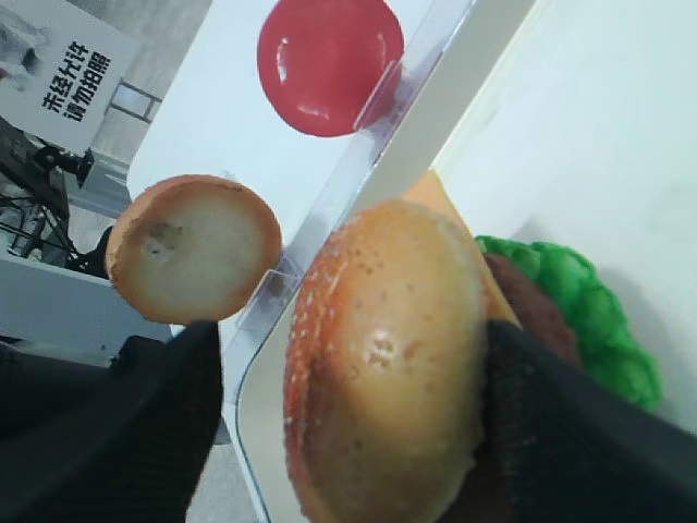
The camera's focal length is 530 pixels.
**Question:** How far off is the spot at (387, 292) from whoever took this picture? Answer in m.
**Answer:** 0.116 meters

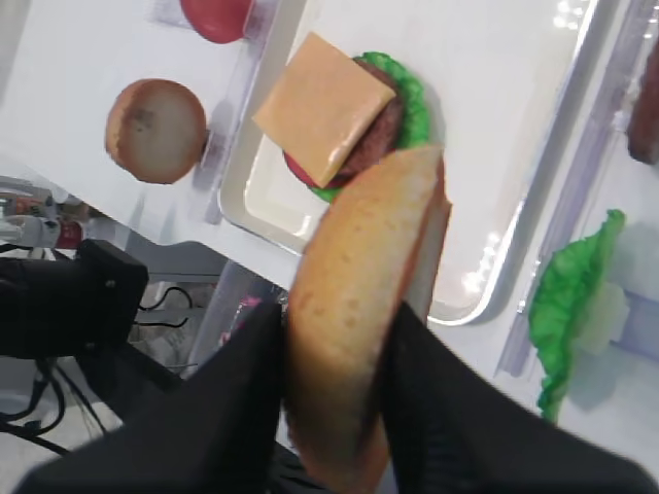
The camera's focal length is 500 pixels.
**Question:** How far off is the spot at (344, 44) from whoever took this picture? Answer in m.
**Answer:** 0.433 meters

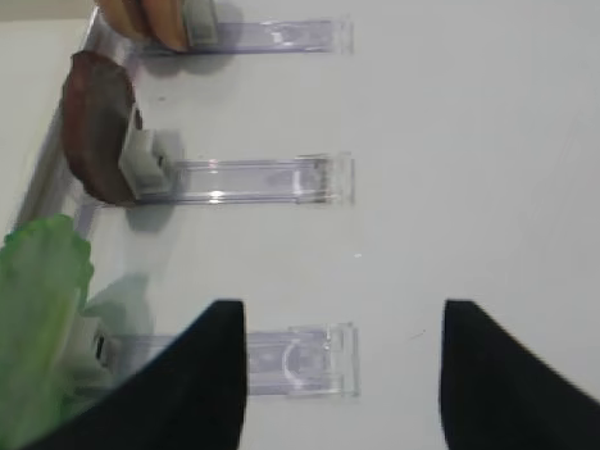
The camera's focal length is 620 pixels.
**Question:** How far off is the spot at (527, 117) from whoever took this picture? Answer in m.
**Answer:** 0.426 meters

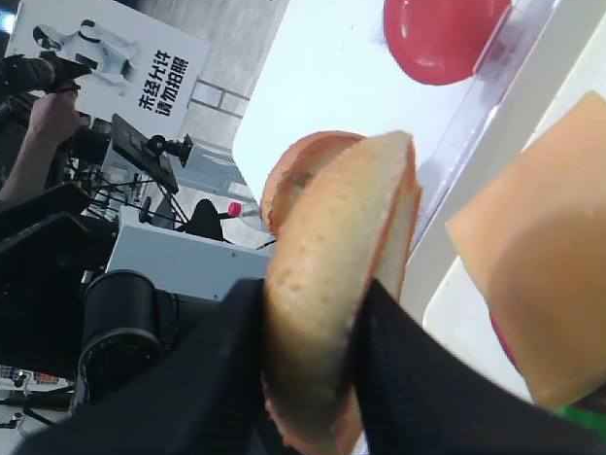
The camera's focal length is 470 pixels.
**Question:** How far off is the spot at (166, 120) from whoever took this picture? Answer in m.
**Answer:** 2.806 meters

